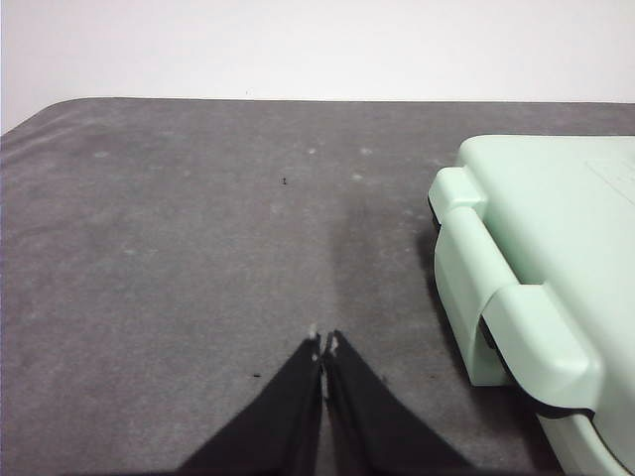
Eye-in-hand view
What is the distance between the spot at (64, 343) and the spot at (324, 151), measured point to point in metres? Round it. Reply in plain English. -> Looks like 0.34 meters.
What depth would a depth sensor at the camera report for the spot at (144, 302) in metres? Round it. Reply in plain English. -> About 0.30 meters from the camera.
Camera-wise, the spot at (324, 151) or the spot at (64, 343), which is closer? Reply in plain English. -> The nearer one is the spot at (64, 343).
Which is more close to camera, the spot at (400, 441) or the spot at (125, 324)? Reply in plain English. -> The spot at (400, 441) is nearer the lens.
